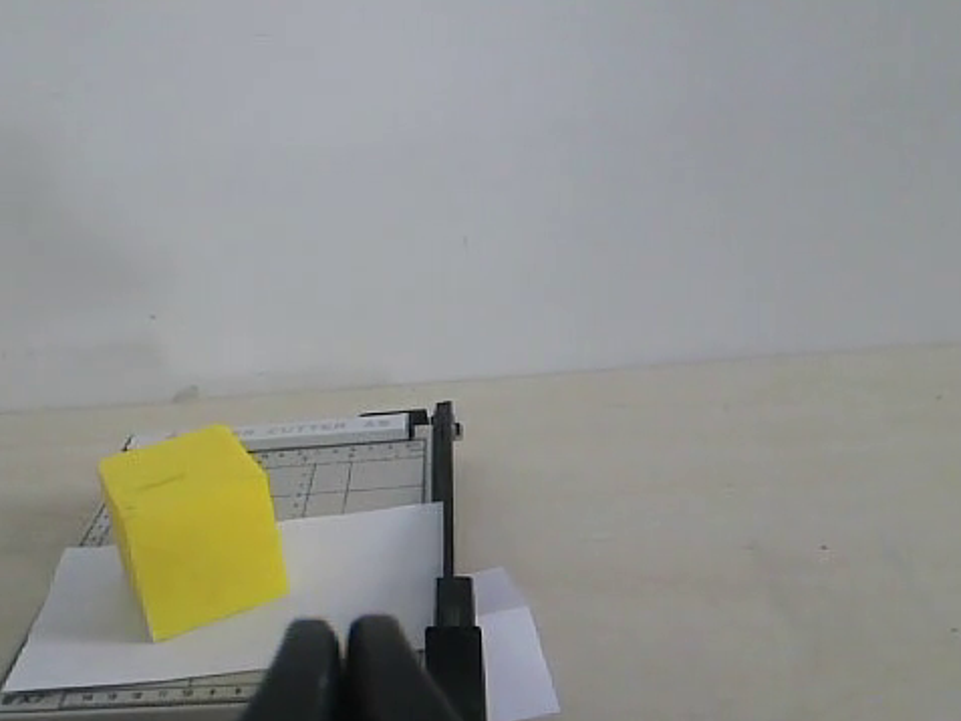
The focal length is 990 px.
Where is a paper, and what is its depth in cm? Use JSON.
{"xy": [357, 564], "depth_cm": 44.4}
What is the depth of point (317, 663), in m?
0.102
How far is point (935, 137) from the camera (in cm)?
58.4
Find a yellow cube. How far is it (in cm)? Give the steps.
Location: (192, 510)
Edges: (170, 440), (223, 616)
Size in pixels = √((223 − 170)² + (616 − 440)²) = 184 px
True size ≈ 8.0 cm
Distance from the camera = focal length × true size / size in pixels = 990 × 8.0 / 184 = 43.0 cm
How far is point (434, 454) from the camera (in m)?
0.520
